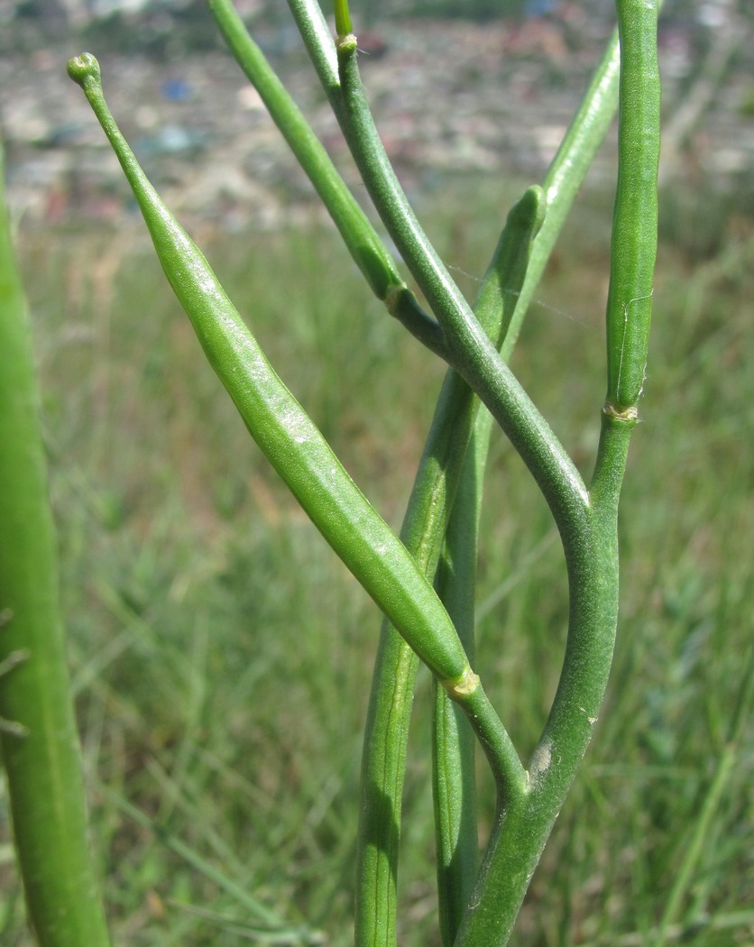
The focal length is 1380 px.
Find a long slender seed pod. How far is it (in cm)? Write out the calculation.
Position in the image: (286, 427)
Endpoints: (68, 68), (456, 687)
Size in the image = √((456 - 68)² + (687 - 68)²) = 731 px
Physical size ≈ 3.9 cm
Depth = focal length × physical size / size in the image = 1380 × 3.9 / 731 = 7.4 cm
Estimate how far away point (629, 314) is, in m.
0.08
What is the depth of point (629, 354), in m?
0.08
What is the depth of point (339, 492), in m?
0.07
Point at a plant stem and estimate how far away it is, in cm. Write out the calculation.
Position in the image: (458, 313)
Endpoints: (337, 48), (576, 528)
Size in the image = √((576 - 337)² + (528 - 48)²) = 536 px
Physical size ≈ 3.1 cm
Depth = focal length × physical size / size in the image = 1380 × 3.1 / 536 = 8.0 cm
